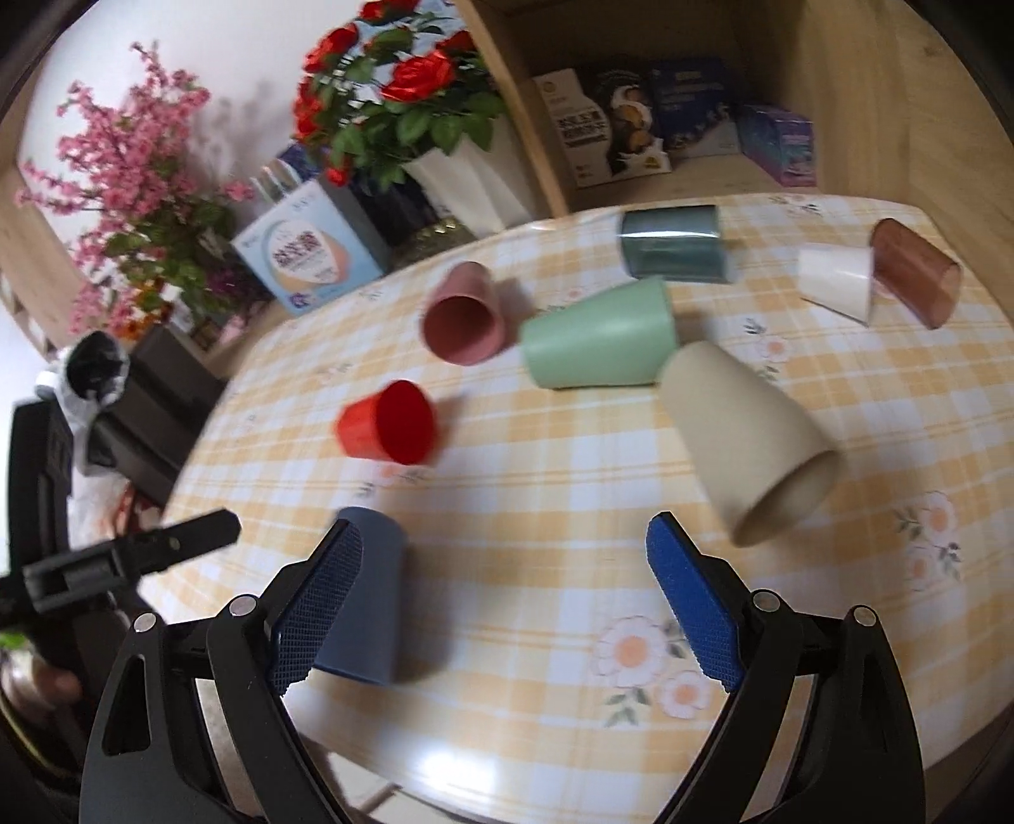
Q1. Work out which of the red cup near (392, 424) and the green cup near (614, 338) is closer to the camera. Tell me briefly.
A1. The green cup is in front.

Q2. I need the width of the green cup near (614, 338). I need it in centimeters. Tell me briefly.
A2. Something like 6.0 centimetres.

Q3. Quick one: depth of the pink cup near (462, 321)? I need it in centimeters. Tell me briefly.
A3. Estimated at 37.5 centimetres.

